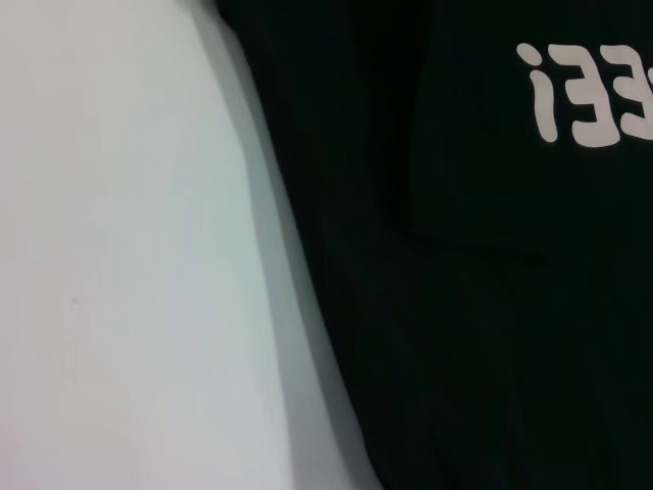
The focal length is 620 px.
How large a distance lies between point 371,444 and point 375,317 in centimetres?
3.9

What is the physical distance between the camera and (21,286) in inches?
6.65

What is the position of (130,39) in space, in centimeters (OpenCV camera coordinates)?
(-6.2, -6.8, 20.4)

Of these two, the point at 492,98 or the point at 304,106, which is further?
the point at 492,98

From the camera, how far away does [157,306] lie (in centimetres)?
18.3

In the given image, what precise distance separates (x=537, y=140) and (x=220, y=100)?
0.142 meters

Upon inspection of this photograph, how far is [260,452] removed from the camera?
184 millimetres

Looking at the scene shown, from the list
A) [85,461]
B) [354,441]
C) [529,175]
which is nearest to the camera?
[85,461]

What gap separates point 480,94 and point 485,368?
0.117 meters

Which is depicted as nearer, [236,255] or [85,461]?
[85,461]

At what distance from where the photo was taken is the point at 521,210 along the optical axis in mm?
250

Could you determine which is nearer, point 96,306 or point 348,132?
point 96,306

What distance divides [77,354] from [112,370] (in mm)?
10

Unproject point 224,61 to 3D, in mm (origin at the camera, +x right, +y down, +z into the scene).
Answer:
(-33, -65, 218)

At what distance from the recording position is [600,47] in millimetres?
316

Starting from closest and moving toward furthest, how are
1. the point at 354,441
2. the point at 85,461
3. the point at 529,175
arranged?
the point at 85,461
the point at 354,441
the point at 529,175

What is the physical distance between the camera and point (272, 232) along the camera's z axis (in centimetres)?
20.7

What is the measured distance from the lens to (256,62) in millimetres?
218

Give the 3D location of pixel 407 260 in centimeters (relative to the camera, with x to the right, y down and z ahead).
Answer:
(3.1, 0.4, 21.6)

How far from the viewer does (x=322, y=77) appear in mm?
225

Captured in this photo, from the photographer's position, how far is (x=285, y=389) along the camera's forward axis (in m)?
0.193

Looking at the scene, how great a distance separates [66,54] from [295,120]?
0.244 ft
